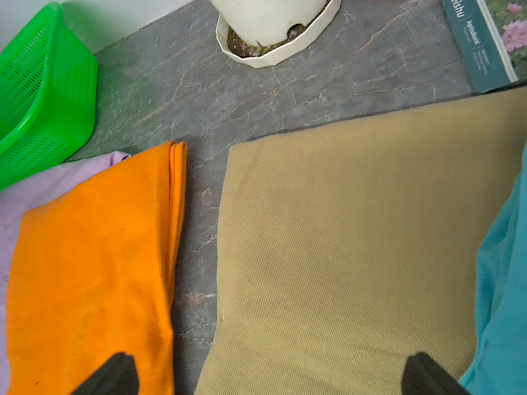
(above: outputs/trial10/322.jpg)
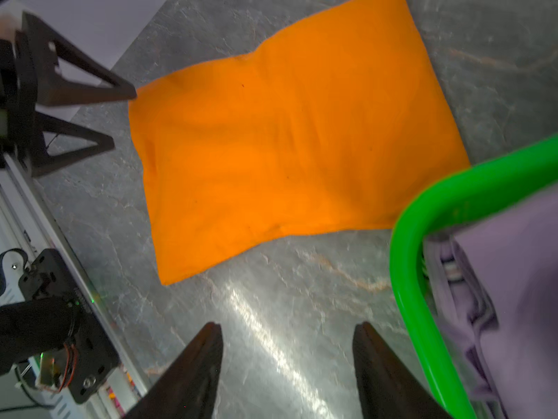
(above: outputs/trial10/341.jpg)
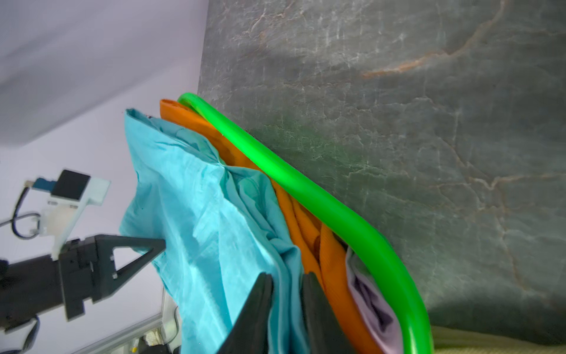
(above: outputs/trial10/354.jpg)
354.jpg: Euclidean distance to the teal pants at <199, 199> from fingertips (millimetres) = 156
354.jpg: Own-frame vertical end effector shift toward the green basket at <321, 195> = up
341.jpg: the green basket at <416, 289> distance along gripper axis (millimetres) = 48
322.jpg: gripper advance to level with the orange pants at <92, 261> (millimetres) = 213
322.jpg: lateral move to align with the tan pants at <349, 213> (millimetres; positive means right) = 64
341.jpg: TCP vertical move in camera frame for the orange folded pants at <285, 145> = up
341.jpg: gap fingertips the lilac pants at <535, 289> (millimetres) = 164
